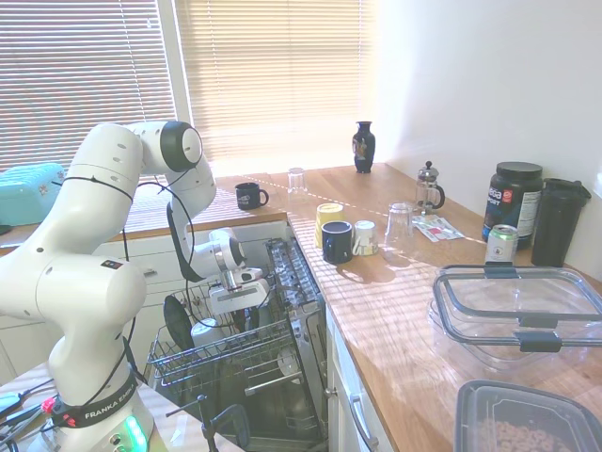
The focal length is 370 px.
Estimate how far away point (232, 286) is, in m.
1.120
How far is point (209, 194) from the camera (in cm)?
89.4
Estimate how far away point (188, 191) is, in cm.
86.4
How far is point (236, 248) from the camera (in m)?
1.036
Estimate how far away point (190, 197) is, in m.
0.875
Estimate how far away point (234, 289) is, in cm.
111.9
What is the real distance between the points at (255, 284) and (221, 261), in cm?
14.3
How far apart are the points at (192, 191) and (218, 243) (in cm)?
21.0
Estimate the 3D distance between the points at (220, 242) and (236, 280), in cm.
14.2
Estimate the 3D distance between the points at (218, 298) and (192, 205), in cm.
38.4
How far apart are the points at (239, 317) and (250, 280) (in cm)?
14.2
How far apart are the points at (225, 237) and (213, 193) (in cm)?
18.2
